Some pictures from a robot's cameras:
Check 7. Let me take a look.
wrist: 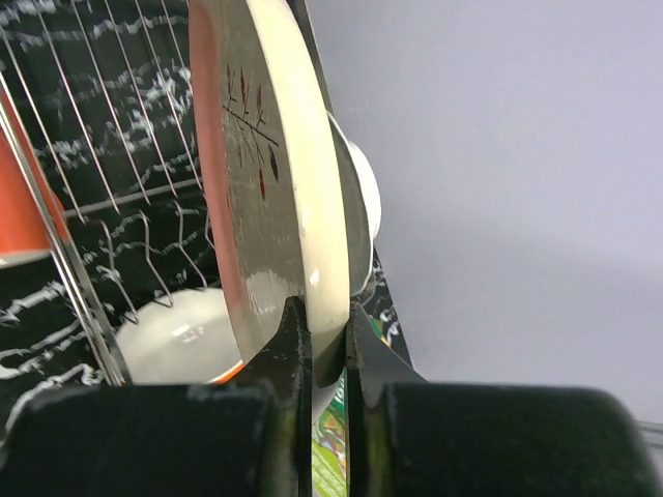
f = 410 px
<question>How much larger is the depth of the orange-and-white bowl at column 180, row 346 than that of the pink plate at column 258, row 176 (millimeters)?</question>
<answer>190</answer>
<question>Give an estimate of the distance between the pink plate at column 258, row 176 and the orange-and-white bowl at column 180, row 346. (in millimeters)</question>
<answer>244</answer>
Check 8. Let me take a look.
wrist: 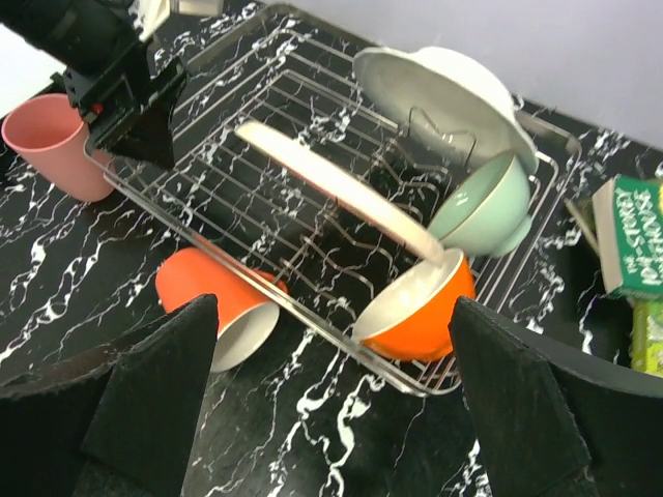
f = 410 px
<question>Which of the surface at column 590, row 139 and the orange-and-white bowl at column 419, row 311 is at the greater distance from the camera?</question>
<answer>surface at column 590, row 139</answer>
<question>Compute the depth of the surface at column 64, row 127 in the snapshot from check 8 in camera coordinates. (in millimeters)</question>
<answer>441</answer>
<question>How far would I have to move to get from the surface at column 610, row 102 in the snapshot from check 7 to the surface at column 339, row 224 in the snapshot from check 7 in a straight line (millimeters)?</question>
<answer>484</answer>
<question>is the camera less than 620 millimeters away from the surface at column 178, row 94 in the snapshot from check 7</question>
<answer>yes</answer>
